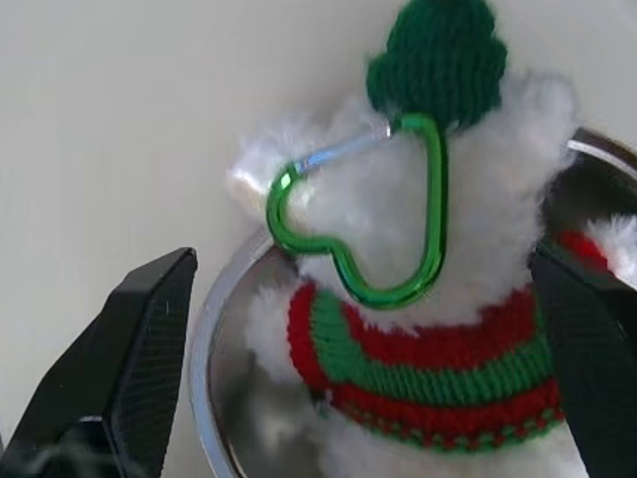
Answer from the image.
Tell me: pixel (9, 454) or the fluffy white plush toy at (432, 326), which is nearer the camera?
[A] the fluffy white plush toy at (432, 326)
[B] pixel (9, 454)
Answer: [B] pixel (9, 454)
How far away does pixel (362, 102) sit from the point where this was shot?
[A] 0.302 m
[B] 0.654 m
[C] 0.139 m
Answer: [C] 0.139 m
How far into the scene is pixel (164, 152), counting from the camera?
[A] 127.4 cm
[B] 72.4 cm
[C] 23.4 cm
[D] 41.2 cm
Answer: [C] 23.4 cm
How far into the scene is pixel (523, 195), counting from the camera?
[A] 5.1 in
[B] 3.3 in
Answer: [A] 5.1 in
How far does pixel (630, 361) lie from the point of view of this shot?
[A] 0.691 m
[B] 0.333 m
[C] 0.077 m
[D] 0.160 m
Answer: [C] 0.077 m
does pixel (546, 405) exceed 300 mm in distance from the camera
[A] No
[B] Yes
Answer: [A] No
